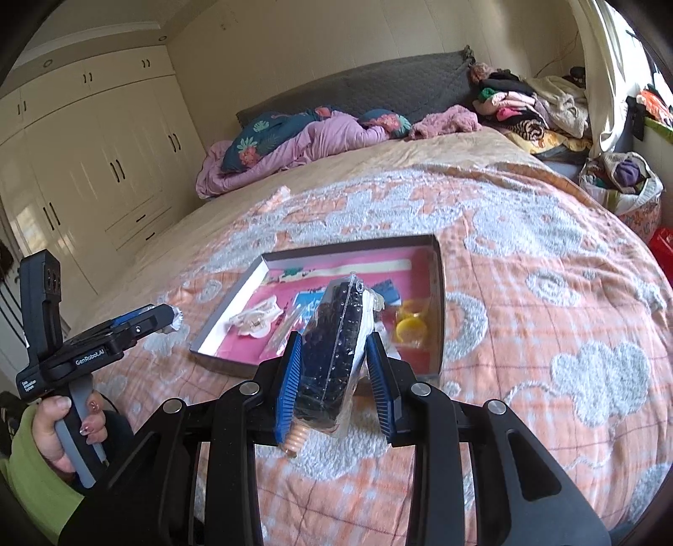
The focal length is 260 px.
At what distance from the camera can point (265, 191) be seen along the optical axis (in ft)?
3.809

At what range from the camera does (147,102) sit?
167.8 centimetres

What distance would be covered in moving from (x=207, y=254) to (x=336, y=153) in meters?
1.070

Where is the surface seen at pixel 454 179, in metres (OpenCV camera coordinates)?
(0.318, -0.255, 0.599)

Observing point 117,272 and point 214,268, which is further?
point 117,272

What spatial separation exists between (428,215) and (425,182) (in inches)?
8.61

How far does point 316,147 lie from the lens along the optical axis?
1423 millimetres

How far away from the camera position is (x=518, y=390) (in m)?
0.168

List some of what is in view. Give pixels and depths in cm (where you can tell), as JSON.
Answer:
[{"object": "box", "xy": [439, 302]}, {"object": "white clip", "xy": [254, 321], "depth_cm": 32.9}]

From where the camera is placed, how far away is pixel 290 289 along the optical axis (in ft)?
1.318

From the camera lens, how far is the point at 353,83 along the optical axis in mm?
1628

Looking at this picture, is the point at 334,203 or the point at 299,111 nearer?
the point at 334,203

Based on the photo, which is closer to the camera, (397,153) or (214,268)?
(214,268)

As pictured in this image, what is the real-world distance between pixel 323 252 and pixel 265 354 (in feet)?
0.632

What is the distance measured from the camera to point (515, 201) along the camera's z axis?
42.9 cm

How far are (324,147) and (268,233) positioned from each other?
3.365 feet

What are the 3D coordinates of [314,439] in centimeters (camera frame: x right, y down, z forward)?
(-1.8, 15.4, 20.8)

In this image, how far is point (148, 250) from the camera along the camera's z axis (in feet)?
3.736
